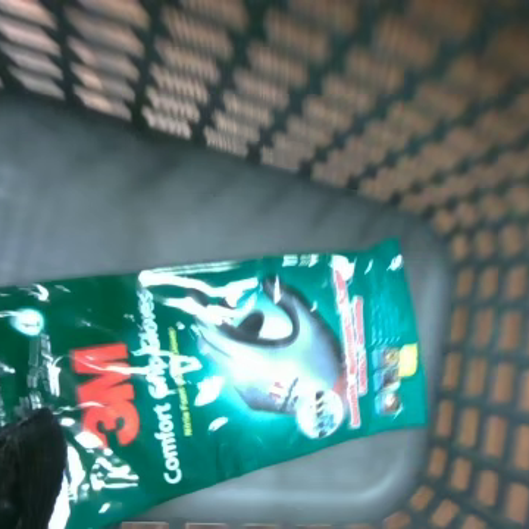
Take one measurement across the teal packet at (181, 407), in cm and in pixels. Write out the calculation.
Physical size ≈ 13.4 cm
Edges: (165, 267), (191, 491)
Size in pixels = √((191 - 165)² + (491 - 267)²) = 226 px
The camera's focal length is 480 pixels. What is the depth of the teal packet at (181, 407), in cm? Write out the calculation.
Distance from the camera = focal length · physical size / size in pixels = 480 · 13.4 / 226 = 28.5 cm
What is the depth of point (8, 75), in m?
0.243
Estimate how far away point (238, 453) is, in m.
0.295
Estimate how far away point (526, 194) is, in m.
0.290
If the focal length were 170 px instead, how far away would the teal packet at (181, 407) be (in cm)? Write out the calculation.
Distance from the camera = focal length · physical size / size in pixels = 170 · 13.4 / 226 = 10.1 cm
